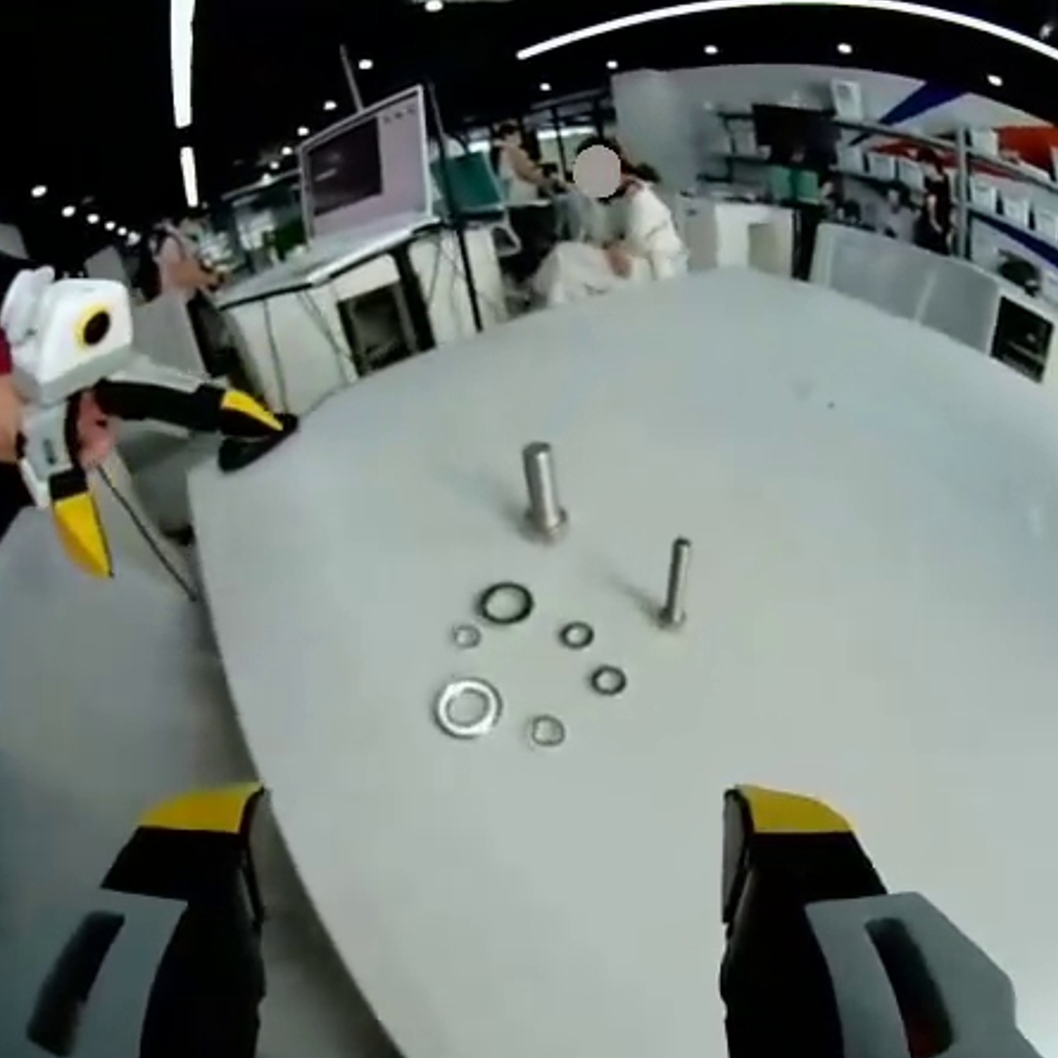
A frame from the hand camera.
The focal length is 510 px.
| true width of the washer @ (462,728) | 3.4 cm |
